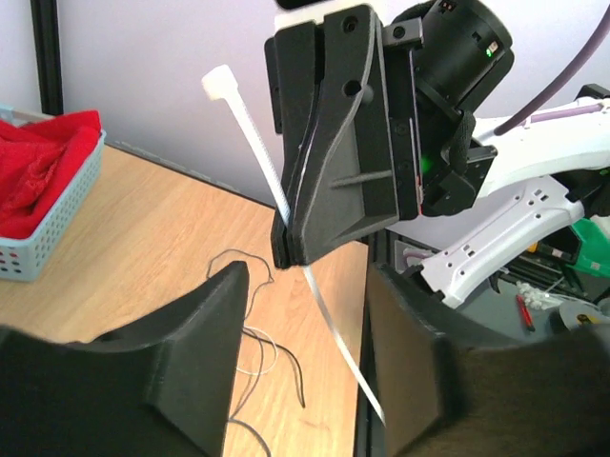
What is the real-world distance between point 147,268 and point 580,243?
1.012 m

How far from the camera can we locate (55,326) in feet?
1.472

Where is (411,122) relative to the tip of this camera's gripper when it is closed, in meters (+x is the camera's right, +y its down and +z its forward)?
(0.058, -0.070, 0.031)

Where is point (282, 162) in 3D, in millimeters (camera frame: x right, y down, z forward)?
(-48, -140, 779)

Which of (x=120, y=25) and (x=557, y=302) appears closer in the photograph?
(x=120, y=25)

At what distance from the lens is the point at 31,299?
1.519ft

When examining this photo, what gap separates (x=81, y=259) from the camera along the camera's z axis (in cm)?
53.0

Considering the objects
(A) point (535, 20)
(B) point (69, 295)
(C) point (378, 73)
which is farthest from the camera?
(A) point (535, 20)

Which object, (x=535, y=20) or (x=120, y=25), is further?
(x=120, y=25)

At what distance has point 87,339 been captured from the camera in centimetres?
44.9

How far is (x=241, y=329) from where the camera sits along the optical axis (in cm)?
13.6

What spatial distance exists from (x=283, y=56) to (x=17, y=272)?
47.4 centimetres

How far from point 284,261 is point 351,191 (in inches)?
2.18

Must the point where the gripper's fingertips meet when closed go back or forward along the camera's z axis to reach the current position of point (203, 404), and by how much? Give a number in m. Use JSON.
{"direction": "back", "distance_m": 0.061}

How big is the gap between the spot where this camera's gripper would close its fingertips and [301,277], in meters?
0.503

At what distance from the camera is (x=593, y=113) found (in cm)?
34.0

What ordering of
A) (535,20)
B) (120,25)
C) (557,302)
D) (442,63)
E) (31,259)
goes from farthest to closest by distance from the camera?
1. (557,302)
2. (120,25)
3. (535,20)
4. (31,259)
5. (442,63)

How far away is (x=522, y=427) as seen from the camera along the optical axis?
4.7cm

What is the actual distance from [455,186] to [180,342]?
0.259 m

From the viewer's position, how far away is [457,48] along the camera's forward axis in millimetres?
226

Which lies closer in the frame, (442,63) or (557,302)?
(442,63)

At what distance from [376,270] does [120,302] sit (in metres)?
0.469

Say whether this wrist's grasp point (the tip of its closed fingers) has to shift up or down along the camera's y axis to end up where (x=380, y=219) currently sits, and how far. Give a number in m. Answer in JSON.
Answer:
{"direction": "up", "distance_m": 0.023}

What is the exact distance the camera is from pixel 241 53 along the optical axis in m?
0.670

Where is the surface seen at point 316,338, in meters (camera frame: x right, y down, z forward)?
(0.017, 0.164, 0.562)

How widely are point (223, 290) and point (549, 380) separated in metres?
0.085

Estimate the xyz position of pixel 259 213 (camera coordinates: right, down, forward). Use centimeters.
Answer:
(-9.1, -3.1, 74.4)
